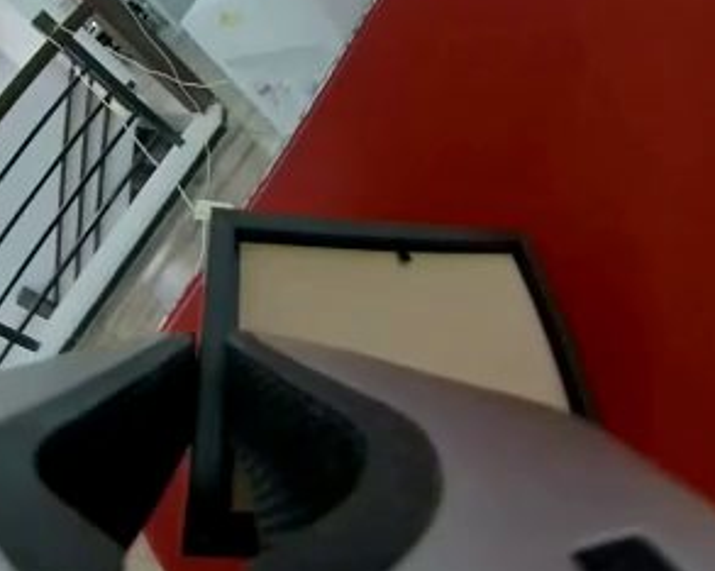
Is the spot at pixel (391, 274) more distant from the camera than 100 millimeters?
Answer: yes
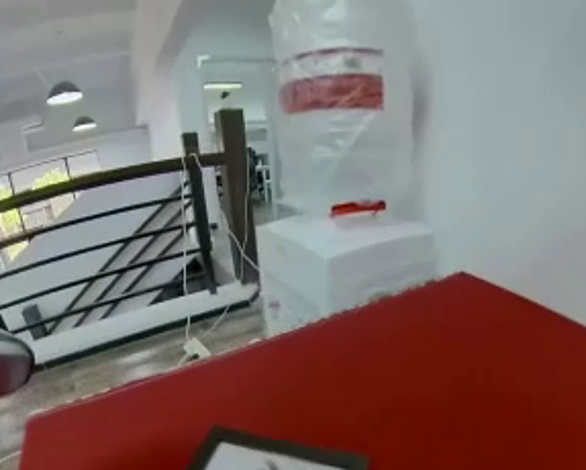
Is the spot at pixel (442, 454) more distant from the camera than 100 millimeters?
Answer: yes
